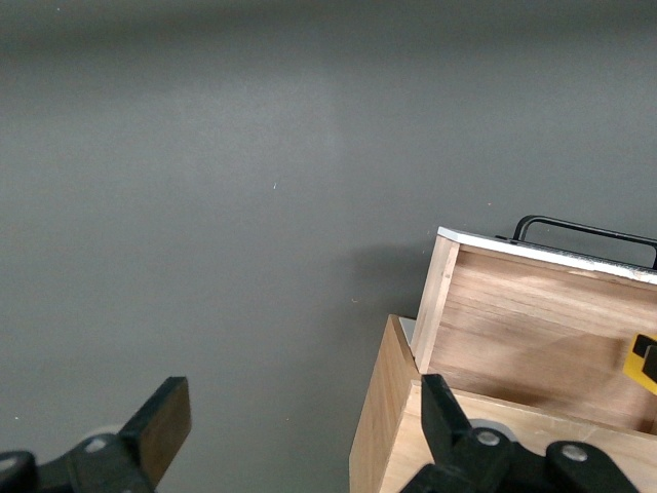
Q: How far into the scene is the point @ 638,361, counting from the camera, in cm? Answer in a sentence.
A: I'd say 42.7 centimetres.
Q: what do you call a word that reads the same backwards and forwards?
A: a palindrome
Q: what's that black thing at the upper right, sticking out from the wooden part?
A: it's a black bar-shaped handle.
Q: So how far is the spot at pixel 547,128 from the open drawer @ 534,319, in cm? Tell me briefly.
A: About 26.8 centimetres, straight-line.
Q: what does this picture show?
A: black gripper fingers are at the bottom of the view, near a light wooden box with an open drawer on a plain grey surface.
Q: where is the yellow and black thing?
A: in the wooden drawer
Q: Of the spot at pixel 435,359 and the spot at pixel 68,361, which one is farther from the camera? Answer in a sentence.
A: I think the spot at pixel 68,361.
